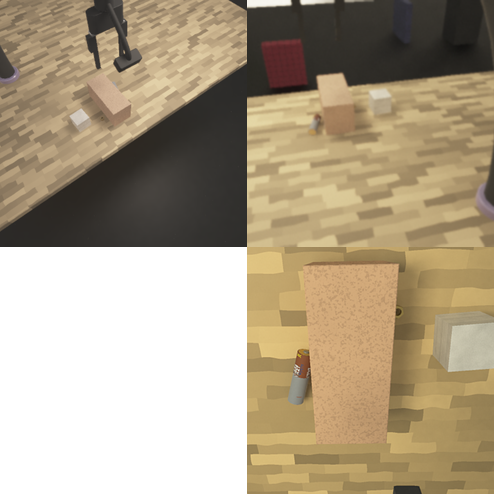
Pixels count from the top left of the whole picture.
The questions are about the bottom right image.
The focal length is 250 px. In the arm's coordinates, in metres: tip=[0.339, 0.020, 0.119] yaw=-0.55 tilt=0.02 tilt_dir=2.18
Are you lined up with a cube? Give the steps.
Cube: pixel (467, 341)
Going straight down, the gripper lands at: (328, 371)
Gap right in the picture ~ 0.141 m
Gap up in the picture ~ 0.021 m
Picture right, in the arm's axes = (cos(yaw), sin(yaw)) = (cos(-0.55), sin(-0.55)) = (0.853, -0.523)
Picture up, in the arm's axes = (-sin(yaw), cos(yaw)) = (0.523, 0.853)
Move = gap right * picture right + gap up * picture up = 0.141 * (0.853, -0.523) + 0.021 * (0.523, 0.853) = (0.131, -0.056) m
Goal = tip + move = (0.339, 0.020) + (0.131, -0.056) = (0.470, -0.036) m
Distance to move = sqrt(0.131**2 + (-0.056)**2) = 0.142 m
Lined up (within 0.02 m)? 0.142 >= 0.02, so no
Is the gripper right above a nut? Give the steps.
Nut: pixel (401, 312)
Going straight down, the gripper lands at: (328, 371)
Gap right in the picture ~ 0.081 m
Gap up in the picture ~ 0.039 m
Picture right, in the arm's axes = (cos(yaw), sin(yaw)) = (cos(-0.55), sin(-0.55)) = (0.853, -0.523)
Picture up, in the arm's axes = (-sin(yaw), cos(yaw)) = (0.523, 0.853)
Move = gap right * picture right + gap up * picture up = 0.081 * (0.853, -0.523) + 0.039 * (0.523, 0.853) = (0.089, -0.009) m
Goal = tip + move = (0.339, 0.020) + (0.089, -0.009) = (0.428, 0.011) m
Distance to move = sqrt(0.089**2 + (-0.009)**2) = 0.089 m
Lined up (within 0.02 m)? 0.089 >= 0.02, so no
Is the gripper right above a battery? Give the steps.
Battery: pixel (300, 378)
Going straight down, the gripper lands at: (328, 371)
Gap right in the picture ~ -0.037 m
Gap up in the picture ~ -0.039 m
Picture right, in the arm's axes = (cos(yaw), sin(yaw)) = (cos(-0.55), sin(-0.55)) = (0.853, -0.523)
Picture up, in the arm's axes = (-sin(yaw), cos(yaw)) = (0.523, 0.853)
Move = gap right * picture right + gap up * picture up = -0.037 * (0.853, -0.523) + (-0.039) * (0.523, 0.853) = (-0.052, -0.014) m
Goal = tip + move = (0.339, 0.020) + (-0.052, -0.014) = (0.287, 0.006) m
Distance to move = sqrt((-0.052)**2 + (-0.014)**2) = 0.054 m
Lined up (within 0.02 m)? 0.054 >= 0.02, so no
